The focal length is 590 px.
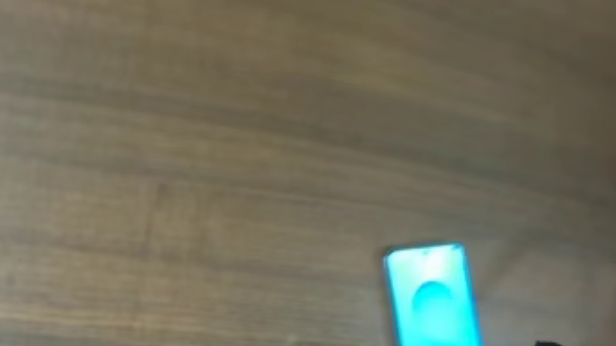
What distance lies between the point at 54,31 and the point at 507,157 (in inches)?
14.55

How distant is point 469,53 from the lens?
0.519 metres

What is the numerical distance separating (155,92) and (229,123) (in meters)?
0.055

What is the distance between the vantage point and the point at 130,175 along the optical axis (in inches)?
14.51

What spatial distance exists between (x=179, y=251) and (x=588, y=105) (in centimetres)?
41.0

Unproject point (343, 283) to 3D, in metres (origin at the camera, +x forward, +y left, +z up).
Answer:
(0.416, -0.023, -0.078)

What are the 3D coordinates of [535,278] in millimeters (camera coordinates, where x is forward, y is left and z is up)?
(492, -182, -85)

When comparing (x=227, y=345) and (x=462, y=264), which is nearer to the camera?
(x=227, y=345)

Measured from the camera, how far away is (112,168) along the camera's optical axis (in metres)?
0.364

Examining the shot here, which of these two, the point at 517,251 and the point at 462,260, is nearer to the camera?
the point at 462,260

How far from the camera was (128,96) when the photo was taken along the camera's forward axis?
14.95 inches

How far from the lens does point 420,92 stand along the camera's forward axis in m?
0.486

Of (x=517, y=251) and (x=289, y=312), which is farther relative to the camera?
(x=517, y=251)

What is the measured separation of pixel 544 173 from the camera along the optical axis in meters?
0.524

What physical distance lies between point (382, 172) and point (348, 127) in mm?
43

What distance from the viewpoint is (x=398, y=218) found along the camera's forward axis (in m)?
0.449

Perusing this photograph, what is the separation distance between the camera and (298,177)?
1.379 ft

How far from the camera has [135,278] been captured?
0.356 m

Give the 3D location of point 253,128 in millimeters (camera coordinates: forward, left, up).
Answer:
(413, 40, 31)

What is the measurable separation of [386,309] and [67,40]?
0.944 ft

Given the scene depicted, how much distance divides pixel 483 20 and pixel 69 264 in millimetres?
404

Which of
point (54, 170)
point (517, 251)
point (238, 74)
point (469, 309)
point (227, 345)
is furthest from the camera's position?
point (517, 251)

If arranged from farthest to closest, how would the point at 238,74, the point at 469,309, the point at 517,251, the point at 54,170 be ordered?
the point at 517,251 → the point at 469,309 → the point at 238,74 → the point at 54,170
